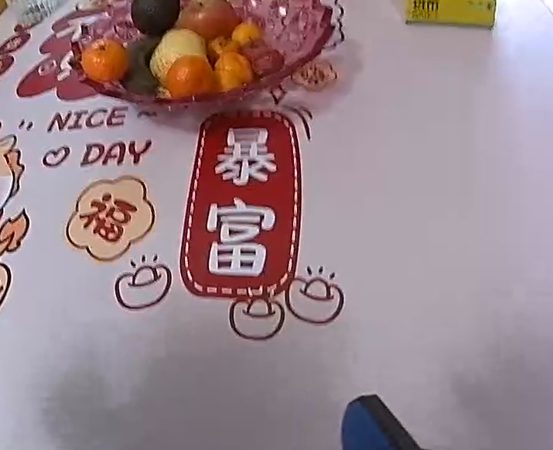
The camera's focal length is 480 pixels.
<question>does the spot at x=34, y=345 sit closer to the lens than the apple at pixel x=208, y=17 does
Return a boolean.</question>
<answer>true</answer>
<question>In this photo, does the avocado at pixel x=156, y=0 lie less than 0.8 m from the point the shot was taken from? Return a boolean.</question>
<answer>true</answer>
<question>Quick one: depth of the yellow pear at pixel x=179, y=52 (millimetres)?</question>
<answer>Roughly 427 mm.</answer>
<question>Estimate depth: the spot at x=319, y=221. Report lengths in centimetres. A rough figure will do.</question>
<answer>Close to 38 cm.</answer>
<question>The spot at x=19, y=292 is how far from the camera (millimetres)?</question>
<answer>Around 346 mm.</answer>
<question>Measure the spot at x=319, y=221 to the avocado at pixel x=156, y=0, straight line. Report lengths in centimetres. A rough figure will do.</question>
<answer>Around 31 cm, point to point.</answer>
